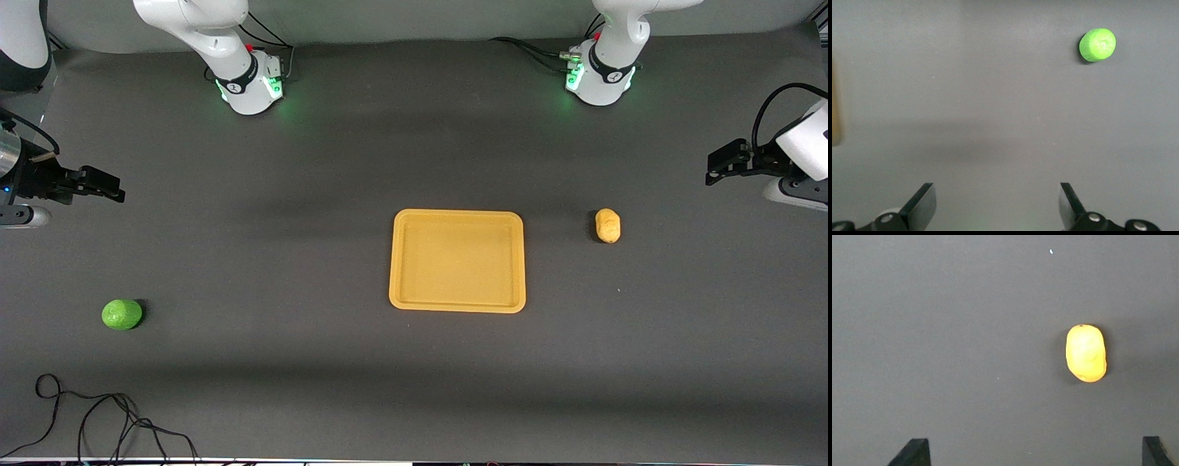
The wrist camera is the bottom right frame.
the potato seen at <1087, 353> maximum length: 8.8 cm.
the potato seen at <1087, 353> z distance from camera: 52.4 cm.
width across the potato seen at <1087, 353>: 6.2 cm.
